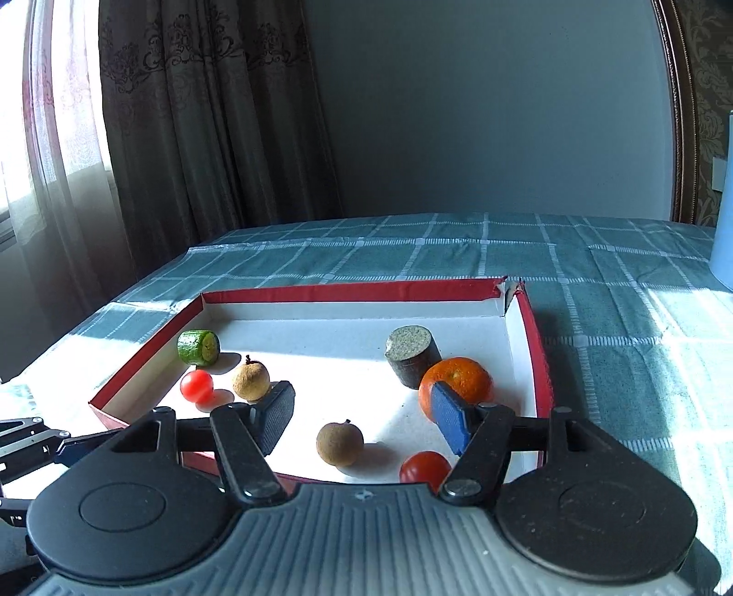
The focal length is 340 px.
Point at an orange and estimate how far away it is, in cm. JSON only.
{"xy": [464, 375], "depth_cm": 18.7}
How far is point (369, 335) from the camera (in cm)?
29.3
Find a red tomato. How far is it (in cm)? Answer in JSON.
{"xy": [197, 385], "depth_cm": 23.6}
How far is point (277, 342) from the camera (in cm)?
30.5
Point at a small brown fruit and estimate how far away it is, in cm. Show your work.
Position in the image: (339, 441)
Endpoints: (316, 448), (363, 439)
Apparent span = sqrt((363 - 316)^2 + (448 - 439)^2) = 48 px
Real span: about 2.6 cm
Depth = focal length * real span / apparent span = 340 * 2.6 / 48 = 18.4 cm
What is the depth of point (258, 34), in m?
0.92
